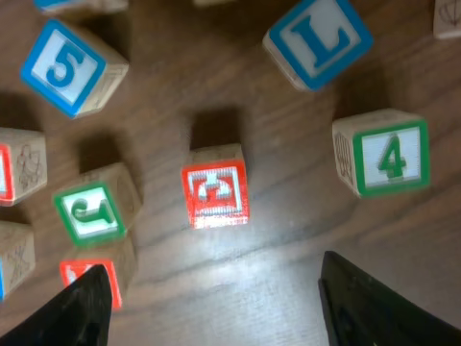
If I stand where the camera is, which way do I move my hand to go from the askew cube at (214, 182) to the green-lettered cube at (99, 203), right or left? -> Left
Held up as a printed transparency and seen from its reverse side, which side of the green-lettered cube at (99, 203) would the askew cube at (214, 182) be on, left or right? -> Left
